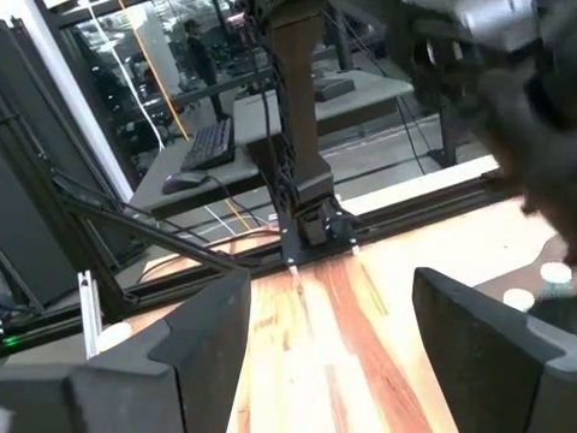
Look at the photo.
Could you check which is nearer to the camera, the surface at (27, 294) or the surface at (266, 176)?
surface at (266, 176)
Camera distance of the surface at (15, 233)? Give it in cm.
246.7
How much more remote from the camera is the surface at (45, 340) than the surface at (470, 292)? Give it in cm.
58.5
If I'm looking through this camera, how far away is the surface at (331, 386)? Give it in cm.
42.4
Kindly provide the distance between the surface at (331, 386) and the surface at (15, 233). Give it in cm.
269.2
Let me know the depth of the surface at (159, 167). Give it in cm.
122.5
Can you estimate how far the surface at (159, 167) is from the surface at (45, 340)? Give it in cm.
66.2
